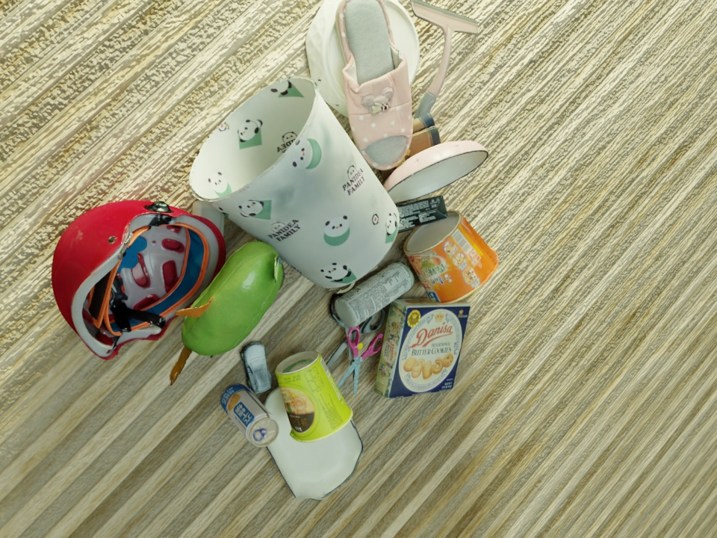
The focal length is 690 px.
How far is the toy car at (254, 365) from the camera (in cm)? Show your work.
Edge pixels: (250, 342), (262, 393)
True span across the line of sight: about 8.9 cm
Apparent span = sqrt((262 - 250)^2 + (393 - 342)^2) = 52 px
Distance = focal length * true span / apparent span = 690 * 8.9 / 52 = 118.1 cm
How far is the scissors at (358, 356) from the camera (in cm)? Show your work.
Edge pixels: (350, 328), (339, 386)
True span across the line of sight: about 10.7 cm
Apparent span = sqrt((350 - 339)^2 + (386 - 328)^2) = 59 px
Distance = focal length * true span / apparent span = 690 * 10.7 / 59 = 125.1 cm
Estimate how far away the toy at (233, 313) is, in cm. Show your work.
Edge pixels: (281, 260), (169, 378)
True span across the line of sight: about 23.4 cm
Apparent span = sqrt((281 - 169)^2 + (378 - 260)^2) = 163 px
Distance = focal length * true span / apparent span = 690 * 23.4 / 163 = 99.1 cm
